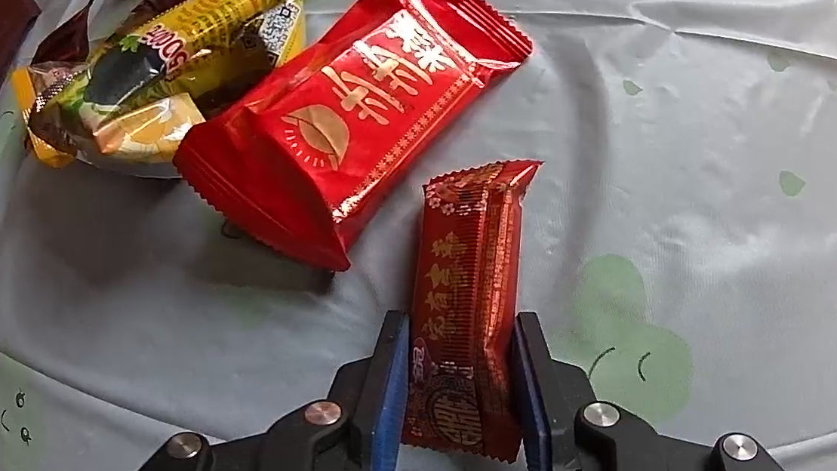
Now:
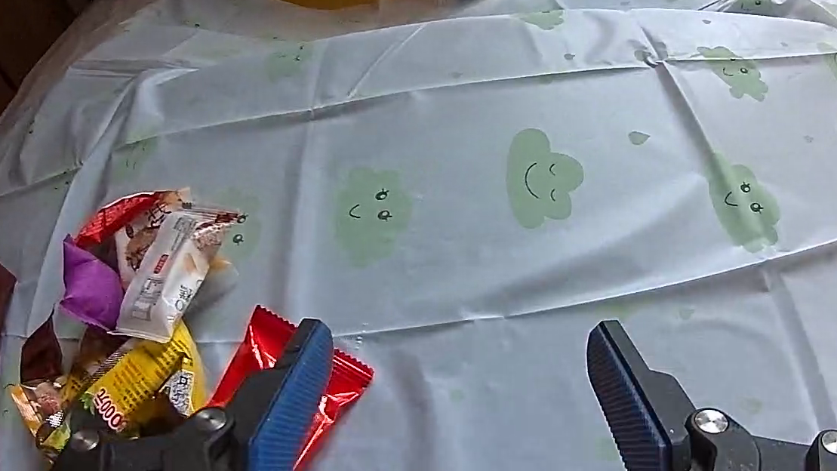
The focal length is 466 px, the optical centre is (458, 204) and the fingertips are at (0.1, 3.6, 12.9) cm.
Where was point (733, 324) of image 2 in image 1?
out of view
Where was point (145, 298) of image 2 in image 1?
out of view
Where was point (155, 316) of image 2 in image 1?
out of view
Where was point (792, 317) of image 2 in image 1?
out of view
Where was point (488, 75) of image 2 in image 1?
out of view
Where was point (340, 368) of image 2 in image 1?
[493, 33]
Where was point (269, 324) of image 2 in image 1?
out of view
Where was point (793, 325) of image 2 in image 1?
out of view
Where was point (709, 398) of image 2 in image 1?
out of view
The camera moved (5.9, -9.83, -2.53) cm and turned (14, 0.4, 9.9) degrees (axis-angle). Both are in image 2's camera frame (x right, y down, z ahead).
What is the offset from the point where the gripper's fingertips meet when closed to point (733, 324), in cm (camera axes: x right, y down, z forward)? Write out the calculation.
In image 1: out of view, so can't triangulate
Depth ≈ 19.4 cm
Right of the camera ≈ 13.6 cm
Down from the camera ≈ 5.9 cm
Offset = (right, down, depth) - fingertips = (13.6, 5.9, 19.4) - (0.1, 3.6, 12.9) = (13.5, 2.3, 6.5) cm
Between the fingers? no
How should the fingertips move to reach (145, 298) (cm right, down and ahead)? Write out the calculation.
In image 1: out of view, so can't triangulate
Depth ≈ 19.2 cm
Right of the camera ≈ -15.8 cm
Down from the camera ≈ 4.8 cm
Offset = (right, down, depth) - fingertips = (-15.8, 4.8, 19.2) - (0.1, 3.6, 12.9) = (-15.9, 1.2, 6.3) cm
Between the fingers? no
